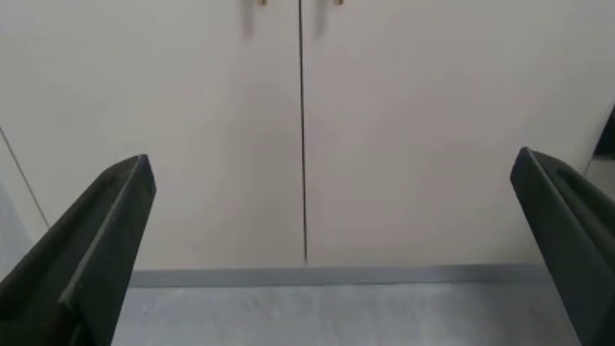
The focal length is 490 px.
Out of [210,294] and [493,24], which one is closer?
[493,24]

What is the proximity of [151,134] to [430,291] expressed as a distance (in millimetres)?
582

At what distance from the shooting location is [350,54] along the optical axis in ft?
1.945

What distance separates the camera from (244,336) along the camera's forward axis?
33.17 inches

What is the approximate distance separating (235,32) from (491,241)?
52.3 centimetres

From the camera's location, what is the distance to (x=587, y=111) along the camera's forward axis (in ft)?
2.114

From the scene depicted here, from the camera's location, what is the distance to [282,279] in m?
0.917

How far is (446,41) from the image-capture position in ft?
1.918

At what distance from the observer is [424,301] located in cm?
89.7

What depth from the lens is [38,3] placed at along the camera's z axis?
1.780 ft

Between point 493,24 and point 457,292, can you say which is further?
point 457,292

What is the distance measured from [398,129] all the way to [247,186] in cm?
23.0

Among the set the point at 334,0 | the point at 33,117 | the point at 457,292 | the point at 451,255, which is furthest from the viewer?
the point at 457,292

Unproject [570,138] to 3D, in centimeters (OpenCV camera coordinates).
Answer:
(36.0, -4.6, 67.1)

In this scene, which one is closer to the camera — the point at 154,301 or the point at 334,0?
the point at 334,0

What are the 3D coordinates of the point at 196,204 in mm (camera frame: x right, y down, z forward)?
(-166, 49, 732)

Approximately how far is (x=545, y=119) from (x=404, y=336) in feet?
1.400

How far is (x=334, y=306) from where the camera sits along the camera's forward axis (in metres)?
0.891

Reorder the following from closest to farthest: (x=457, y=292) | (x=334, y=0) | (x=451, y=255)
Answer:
(x=334, y=0)
(x=451, y=255)
(x=457, y=292)

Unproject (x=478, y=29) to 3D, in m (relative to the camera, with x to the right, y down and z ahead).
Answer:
(0.198, -0.166, 0.575)

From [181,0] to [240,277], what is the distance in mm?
532

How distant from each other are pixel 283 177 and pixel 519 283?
531 millimetres

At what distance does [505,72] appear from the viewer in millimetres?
610
